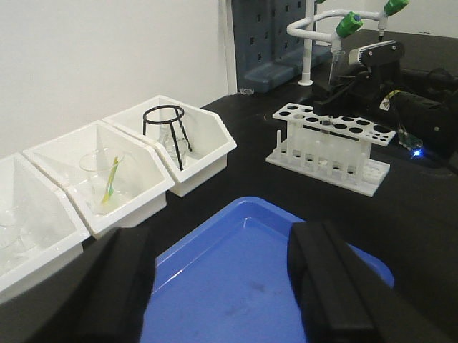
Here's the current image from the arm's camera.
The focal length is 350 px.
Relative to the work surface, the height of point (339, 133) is 9cm.
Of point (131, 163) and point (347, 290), point (131, 163) is lower.
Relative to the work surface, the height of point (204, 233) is 3cm.
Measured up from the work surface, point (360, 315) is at 35cm.
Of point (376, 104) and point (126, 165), point (376, 104) is higher.
